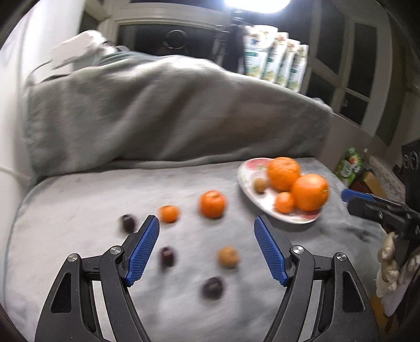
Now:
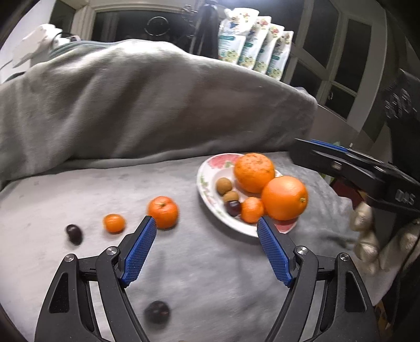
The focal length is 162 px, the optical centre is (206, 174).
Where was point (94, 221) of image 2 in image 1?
[147, 212]
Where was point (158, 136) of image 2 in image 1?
[201, 142]
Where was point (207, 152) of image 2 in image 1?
[241, 158]
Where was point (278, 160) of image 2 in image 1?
[301, 164]
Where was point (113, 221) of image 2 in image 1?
[168, 211]
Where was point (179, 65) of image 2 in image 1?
[220, 81]
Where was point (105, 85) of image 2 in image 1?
[158, 95]
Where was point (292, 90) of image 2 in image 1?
[310, 101]
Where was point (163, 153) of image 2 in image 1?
[204, 158]
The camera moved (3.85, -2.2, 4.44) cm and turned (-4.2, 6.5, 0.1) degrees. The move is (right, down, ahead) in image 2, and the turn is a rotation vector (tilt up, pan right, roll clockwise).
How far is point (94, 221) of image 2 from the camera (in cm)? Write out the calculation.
In image 1: (147, 212)
Lens distortion: too large to triangulate
Depth by eye ~ 17.3 cm
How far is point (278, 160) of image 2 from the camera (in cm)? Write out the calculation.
In image 1: (301, 164)
Lens distortion: too large to triangulate
Depth by eye ~ 40.2 cm
